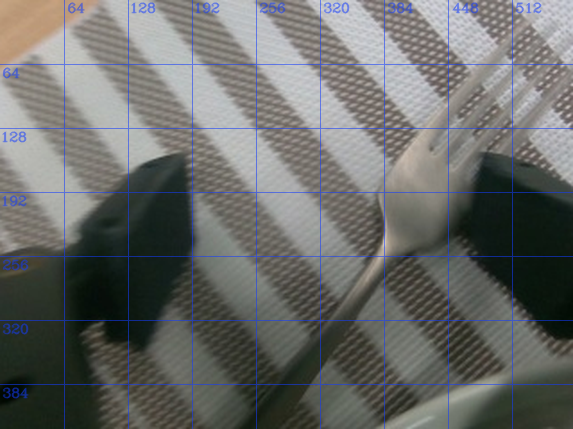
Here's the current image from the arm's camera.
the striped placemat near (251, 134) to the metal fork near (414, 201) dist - 4.6 centimetres.
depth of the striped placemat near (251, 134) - 10.3 centimetres.
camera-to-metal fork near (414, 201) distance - 9.9 centimetres.
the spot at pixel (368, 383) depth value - 9.5 centimetres.
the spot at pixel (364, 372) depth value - 9.5 centimetres.
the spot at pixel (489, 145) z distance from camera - 10.1 centimetres.
